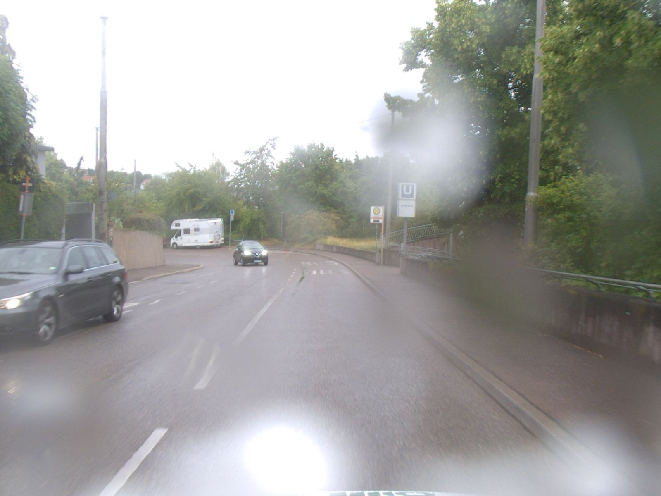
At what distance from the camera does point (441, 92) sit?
18.1m

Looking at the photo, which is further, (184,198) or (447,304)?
(184,198)

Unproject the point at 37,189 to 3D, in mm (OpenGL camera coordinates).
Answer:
(-9249, 1778, -21304)

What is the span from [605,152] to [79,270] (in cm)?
901

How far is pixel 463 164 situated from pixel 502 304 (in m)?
6.26

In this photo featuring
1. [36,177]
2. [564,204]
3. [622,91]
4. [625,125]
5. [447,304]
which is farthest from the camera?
[36,177]

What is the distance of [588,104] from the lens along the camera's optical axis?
1050 cm

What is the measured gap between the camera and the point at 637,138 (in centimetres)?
938

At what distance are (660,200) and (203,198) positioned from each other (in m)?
68.6

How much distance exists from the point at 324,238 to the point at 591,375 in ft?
185

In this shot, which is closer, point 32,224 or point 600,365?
point 600,365

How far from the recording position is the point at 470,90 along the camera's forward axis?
667 inches

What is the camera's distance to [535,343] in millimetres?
9785

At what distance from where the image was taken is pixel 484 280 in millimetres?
15265

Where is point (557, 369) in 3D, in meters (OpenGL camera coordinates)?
(2.64, -1.35, -7.69)

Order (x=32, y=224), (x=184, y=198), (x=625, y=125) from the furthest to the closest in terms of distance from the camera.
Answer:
(x=184, y=198), (x=32, y=224), (x=625, y=125)

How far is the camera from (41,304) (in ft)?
32.5

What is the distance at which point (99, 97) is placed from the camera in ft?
85.4

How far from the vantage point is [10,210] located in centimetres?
1890

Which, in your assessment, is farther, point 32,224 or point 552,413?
point 32,224

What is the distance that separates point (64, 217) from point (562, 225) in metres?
16.1

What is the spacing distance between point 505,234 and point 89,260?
11.0 meters

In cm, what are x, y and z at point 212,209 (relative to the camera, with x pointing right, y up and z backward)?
(-1319, 409, -7526)
